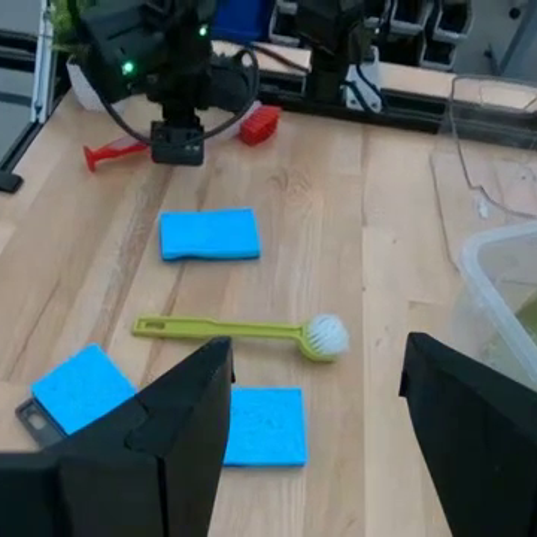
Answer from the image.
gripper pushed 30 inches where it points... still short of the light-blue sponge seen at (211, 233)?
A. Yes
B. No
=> B. No
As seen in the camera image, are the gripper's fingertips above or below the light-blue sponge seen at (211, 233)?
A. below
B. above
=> A. below
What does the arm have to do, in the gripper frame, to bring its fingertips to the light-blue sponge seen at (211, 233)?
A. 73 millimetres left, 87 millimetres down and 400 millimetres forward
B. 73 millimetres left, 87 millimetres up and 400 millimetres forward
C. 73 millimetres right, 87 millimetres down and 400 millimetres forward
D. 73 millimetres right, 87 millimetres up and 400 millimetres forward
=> A. 73 millimetres left, 87 millimetres down and 400 millimetres forward
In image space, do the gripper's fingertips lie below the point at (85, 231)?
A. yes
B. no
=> A. yes
